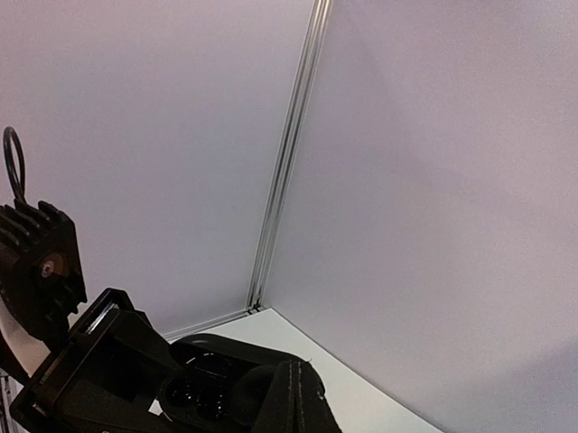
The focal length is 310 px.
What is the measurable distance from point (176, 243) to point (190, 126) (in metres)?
0.256

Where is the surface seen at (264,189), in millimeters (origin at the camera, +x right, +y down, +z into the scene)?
(-67, -67, 789)

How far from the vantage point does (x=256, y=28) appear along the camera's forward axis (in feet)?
1.910

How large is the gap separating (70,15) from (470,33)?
0.697 metres

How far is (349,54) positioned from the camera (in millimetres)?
631

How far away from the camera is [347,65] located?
0.640 m

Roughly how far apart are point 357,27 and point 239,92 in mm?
312

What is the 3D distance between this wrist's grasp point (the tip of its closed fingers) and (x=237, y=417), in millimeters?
29

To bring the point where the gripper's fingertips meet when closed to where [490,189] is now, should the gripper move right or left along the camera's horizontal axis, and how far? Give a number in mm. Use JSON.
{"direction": "right", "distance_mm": 351}

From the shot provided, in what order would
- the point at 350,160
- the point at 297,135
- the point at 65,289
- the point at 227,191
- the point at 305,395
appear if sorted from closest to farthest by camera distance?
the point at 305,395 → the point at 65,289 → the point at 350,160 → the point at 227,191 → the point at 297,135

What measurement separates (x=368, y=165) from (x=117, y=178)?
499 mm

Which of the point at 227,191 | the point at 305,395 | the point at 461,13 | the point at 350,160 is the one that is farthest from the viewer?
the point at 227,191

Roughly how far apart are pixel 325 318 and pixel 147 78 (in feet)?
2.186

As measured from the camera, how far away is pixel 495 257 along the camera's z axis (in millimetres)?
462

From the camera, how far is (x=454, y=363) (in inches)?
20.26

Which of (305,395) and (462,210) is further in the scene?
(462,210)

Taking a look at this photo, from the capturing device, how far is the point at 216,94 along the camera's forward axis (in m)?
0.587

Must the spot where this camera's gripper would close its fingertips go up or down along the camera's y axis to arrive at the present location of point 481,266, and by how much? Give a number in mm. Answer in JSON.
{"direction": "down", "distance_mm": 39}

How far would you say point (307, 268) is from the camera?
2.526 ft

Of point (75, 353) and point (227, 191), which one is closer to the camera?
point (75, 353)

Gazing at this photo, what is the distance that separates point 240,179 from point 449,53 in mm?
534

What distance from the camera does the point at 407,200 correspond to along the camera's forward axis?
22.70 inches

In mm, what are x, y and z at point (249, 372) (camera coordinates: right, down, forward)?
(-15, 57, 102)

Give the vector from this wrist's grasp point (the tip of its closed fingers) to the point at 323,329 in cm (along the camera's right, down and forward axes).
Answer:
(8.4, 23.8, 65.6)

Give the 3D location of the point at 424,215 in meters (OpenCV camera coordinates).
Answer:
(0.257, -0.002, 0.556)

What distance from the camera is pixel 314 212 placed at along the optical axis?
2.433ft
